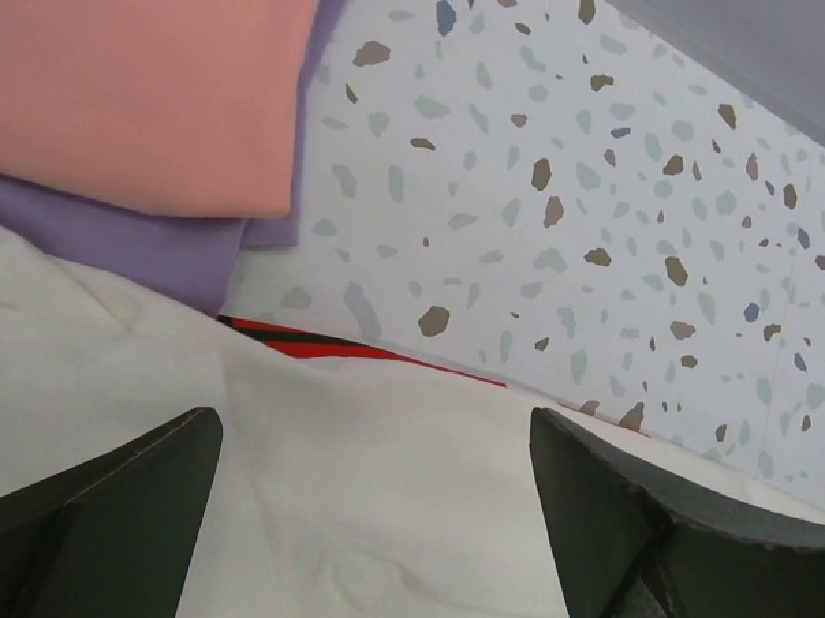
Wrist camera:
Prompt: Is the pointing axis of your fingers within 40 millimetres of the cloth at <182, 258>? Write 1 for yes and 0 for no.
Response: 0

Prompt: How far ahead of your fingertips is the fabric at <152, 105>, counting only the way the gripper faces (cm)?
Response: about 11 centimetres

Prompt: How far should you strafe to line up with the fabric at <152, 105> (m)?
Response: 0.08 metres to the left

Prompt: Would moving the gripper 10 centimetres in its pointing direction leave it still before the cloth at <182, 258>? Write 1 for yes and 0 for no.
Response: 0

